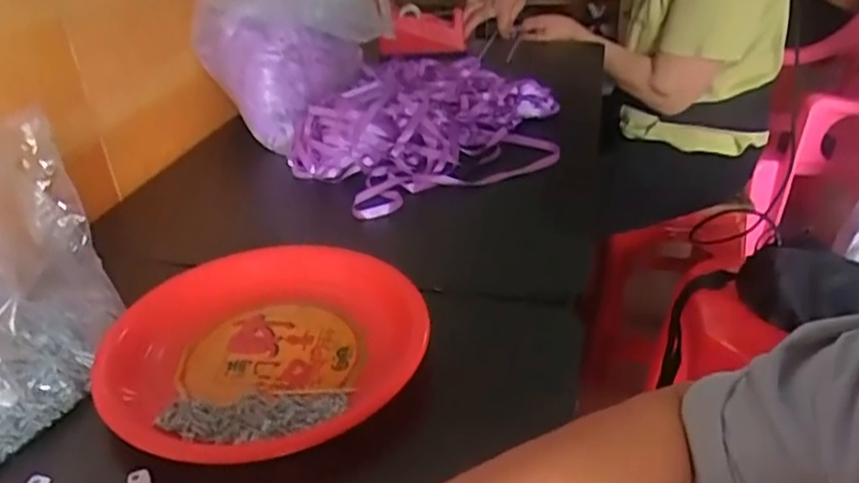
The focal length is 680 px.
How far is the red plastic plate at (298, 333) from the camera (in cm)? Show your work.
Edge pixels: (91, 394), (428, 309)
Physical size ~ 24.9 cm
Apparent size = sqrt((428 - 91)**2 + (394 - 309)**2) = 348 px
Depth = focal length * physical size / apparent size = 680 * 24.9 / 348 = 48.7 cm
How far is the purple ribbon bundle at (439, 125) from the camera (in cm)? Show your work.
Edge pixels: (289, 166), (549, 89)
Physical size ~ 32.9 cm
Apparent size = sqrt((549 - 289)**2 + (166 - 89)**2) = 271 px
Depth = focal length * physical size / apparent size = 680 * 32.9 / 271 = 82.6 cm
